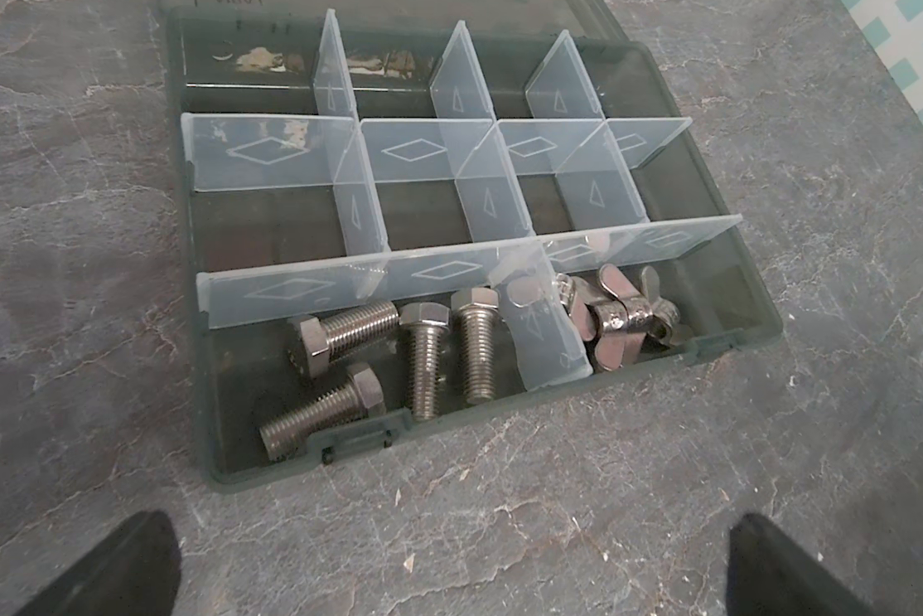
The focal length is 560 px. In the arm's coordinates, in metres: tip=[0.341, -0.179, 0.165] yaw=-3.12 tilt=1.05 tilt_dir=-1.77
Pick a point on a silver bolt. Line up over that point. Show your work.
Silver bolt: at (426, 318)
Where the gripper would land: (298, 573)
Offset right in the picture ≈ 0.041 m
Offset up in the picture ≈ 0.095 m
Picture right, in the arm's axes = (cos(yaw), sin(yaw)) = (cos(-3.12), sin(-3.12)) = (-1.000, -0.022)
Picture up, in the arm's axes = (-sin(yaw), cos(yaw)) = (0.022, -1.000)
Move = offset right × picture right + offset up × picture up = 0.041 × (-1.000, -0.022) + 0.095 × (0.022, -1.000) = (-0.039, -0.096) m
Target = tip + move = (0.341, -0.179) + (-0.039, -0.096) = (0.302, -0.275) m
Length of the move = √((-0.039)² + (-0.096)²) = 0.104 m
Already lined up (within 0.02 m)? 0.104 ≥ 0.02, so no
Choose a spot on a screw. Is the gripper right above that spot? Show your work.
Screw: at (354, 401)
Where the gripper would land: (298, 573)
Offset right in the picture ≈ 0.012 m
Offset up in the picture ≈ 0.059 m
Picture right, in the arm's axes = (cos(yaw), sin(yaw)) = (cos(-3.12), sin(-3.12)) = (-1.000, -0.022)
Picture up, in the arm's axes = (-sin(yaw), cos(yaw)) = (0.022, -1.000)
Move = offset right × picture right + offset up × picture up = 0.012 × (-1.000, -0.022) + 0.059 × (0.022, -1.000) = (-0.011, -0.059) m
Target = tip + move = (0.341, -0.179) + (-0.011, -0.059) = (0.330, -0.238) m
Length of the move = √((-0.011)² + (-0.059)²) = 0.060 m
Lined up (within 0.02 m)? 0.060 ≥ 0.02, so no
